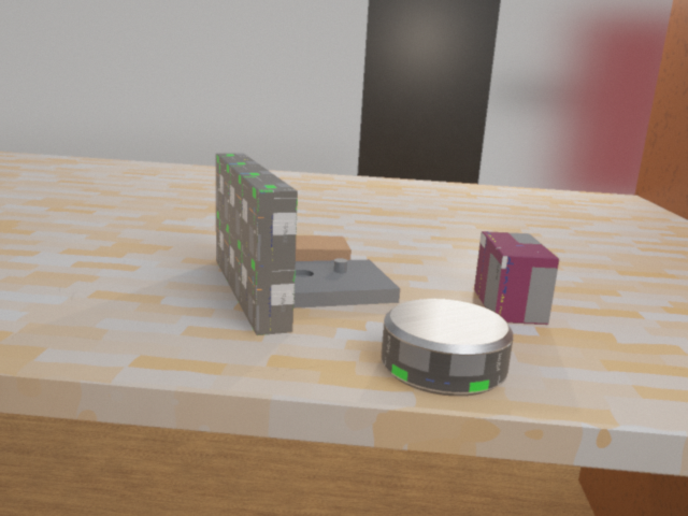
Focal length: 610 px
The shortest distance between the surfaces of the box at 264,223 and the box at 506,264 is 16.5 cm.
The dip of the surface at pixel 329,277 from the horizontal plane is 0°.
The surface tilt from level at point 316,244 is 1°.
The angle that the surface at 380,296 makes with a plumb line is 0°.
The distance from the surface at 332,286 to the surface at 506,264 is 14.4 cm.
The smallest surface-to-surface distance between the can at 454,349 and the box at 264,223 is 7.2 cm.
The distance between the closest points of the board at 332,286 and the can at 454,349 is 7.7 cm.
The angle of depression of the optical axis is 17°.
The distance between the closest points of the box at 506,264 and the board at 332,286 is 7.4 cm.
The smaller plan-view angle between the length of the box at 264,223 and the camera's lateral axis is 70°.
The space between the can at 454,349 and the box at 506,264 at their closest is 5.9 cm.
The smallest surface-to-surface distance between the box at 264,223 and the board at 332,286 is 1.1 cm.
